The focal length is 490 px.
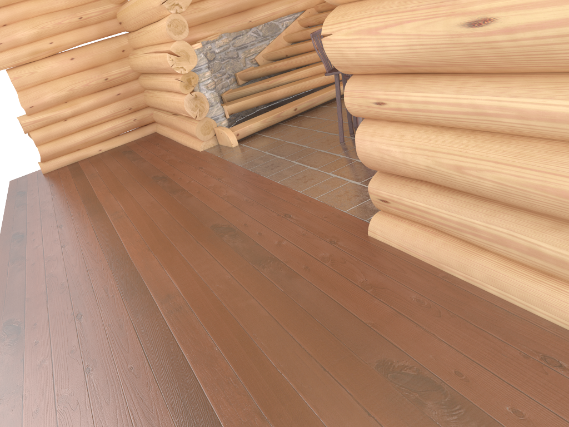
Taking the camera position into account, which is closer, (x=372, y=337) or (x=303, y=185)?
(x=372, y=337)

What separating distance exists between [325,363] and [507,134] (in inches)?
59.0

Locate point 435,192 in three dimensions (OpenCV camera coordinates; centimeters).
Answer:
(95, -13, 308)

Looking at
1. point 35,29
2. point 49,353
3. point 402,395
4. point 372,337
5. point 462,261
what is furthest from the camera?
point 35,29

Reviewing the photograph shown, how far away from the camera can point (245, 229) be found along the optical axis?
4.51m

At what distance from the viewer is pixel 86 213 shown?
6356mm

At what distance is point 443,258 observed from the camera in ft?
10.1

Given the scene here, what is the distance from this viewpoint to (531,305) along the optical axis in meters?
2.53

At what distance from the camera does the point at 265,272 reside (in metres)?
3.69

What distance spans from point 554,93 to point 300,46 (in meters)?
7.20

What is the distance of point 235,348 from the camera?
9.73 feet

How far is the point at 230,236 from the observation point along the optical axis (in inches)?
176

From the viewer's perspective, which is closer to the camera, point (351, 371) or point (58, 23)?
point (351, 371)

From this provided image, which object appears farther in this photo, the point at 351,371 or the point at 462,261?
the point at 462,261

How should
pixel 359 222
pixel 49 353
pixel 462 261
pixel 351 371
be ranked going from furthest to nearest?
pixel 359 222 > pixel 49 353 > pixel 462 261 > pixel 351 371

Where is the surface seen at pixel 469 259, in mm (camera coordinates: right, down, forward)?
(1089, 270, 2904)

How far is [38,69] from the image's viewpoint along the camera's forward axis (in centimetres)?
908

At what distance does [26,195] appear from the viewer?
8297 millimetres

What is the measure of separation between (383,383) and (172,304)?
181 cm

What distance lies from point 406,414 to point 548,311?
35.6 inches

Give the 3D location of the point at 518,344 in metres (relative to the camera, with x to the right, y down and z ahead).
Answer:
(1.13, 0.63, 2.38)

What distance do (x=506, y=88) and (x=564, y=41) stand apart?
1.33 ft

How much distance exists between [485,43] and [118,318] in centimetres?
303
